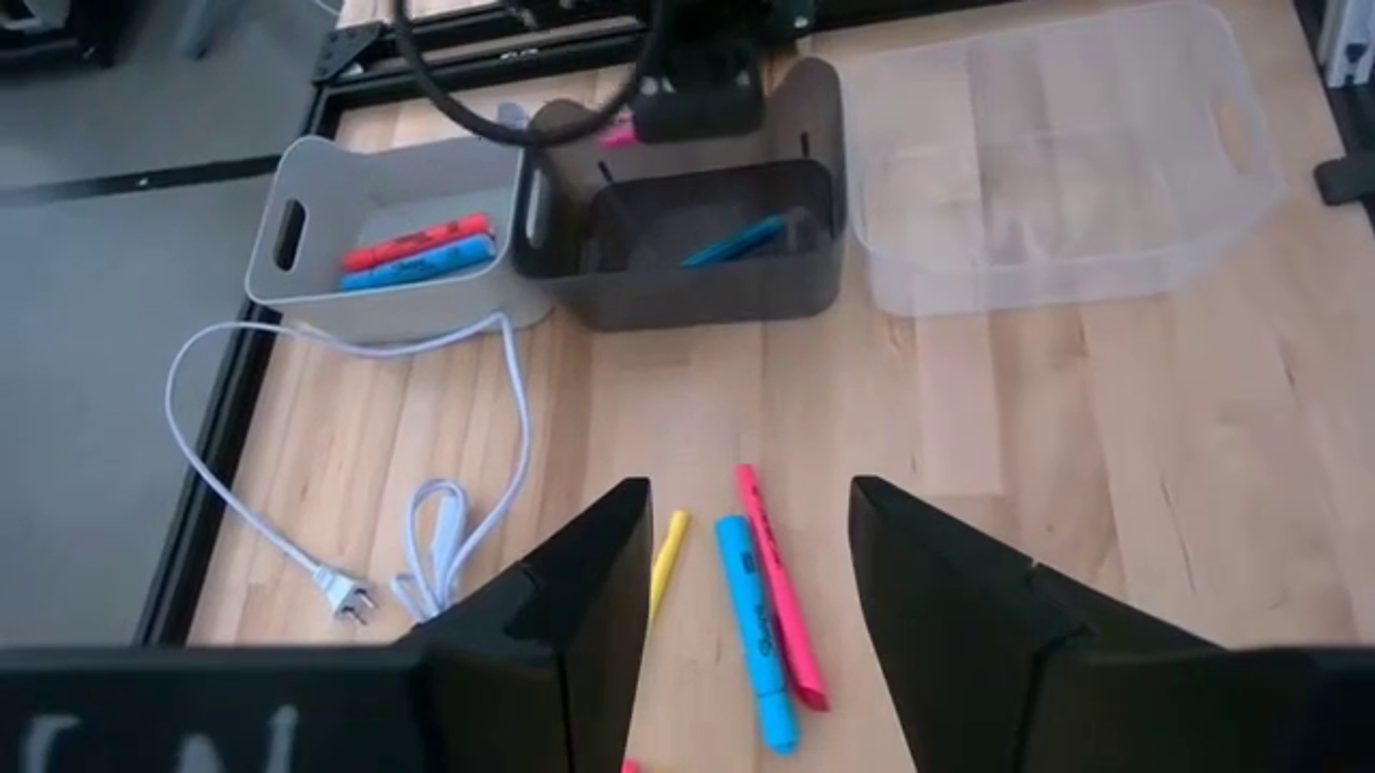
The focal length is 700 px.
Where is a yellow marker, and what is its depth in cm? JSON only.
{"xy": [669, 563], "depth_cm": 39.8}
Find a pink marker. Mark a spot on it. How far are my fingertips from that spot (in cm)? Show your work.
Where the fingertips would meet: pixel (757, 514), depth ≈ 11.0 cm
Pink marker: pixel (774, 591), depth ≈ 37.4 cm
Ahead = object depth − fingertip depth = 37.4 − 11.0 = 26.4 cm
Right of the fingertips ≈ 3.4 cm
Down from the fingertips ≈ 8.8 cm
Total distance = √(ahead² + right² + down²) = √(26.4² + 3.4² + 8.8²) = 28.0 cm
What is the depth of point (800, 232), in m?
0.462
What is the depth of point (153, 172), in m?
2.078
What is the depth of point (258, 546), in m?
0.477
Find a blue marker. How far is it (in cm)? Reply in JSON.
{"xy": [753, 647], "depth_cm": 36.0}
